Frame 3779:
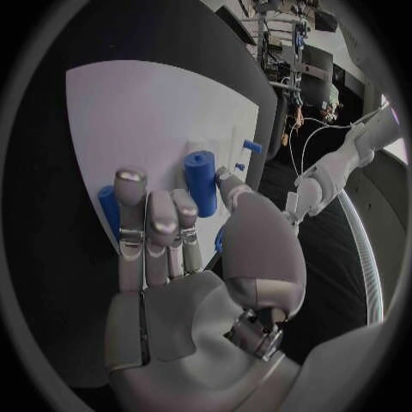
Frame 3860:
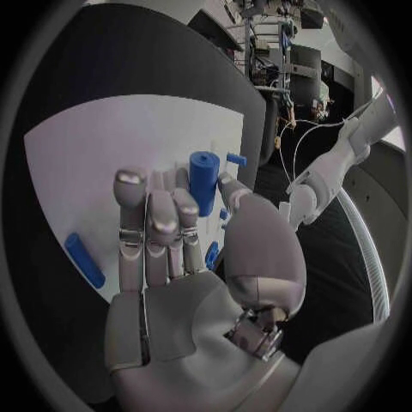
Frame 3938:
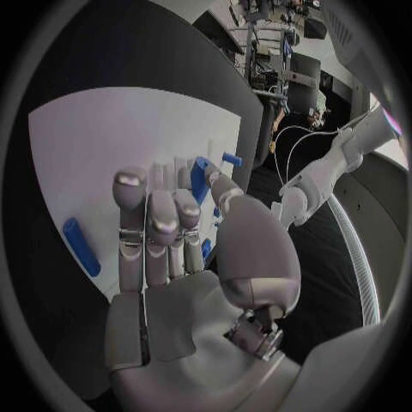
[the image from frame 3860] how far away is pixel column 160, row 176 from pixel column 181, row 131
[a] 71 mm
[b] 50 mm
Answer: b
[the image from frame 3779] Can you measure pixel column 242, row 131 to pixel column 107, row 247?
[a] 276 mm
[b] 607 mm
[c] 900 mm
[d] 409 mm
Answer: a
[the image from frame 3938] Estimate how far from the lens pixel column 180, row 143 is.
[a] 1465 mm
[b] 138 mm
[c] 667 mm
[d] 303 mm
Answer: b
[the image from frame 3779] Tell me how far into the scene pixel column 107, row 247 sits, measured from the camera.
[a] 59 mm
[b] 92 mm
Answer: b
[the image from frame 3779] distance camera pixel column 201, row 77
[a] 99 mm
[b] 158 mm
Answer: a
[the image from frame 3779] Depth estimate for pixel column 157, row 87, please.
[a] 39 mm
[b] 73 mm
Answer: b
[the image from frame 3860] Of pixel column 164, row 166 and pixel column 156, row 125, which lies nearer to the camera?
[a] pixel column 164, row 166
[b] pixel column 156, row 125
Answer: b
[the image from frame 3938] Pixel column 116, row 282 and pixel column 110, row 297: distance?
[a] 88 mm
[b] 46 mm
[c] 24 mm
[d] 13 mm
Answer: c
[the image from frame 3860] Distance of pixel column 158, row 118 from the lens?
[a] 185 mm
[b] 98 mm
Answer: b
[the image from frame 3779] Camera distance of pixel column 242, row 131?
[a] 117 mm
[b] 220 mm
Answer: b
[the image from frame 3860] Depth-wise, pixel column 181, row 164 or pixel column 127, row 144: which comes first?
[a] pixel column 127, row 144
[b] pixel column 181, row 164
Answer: a
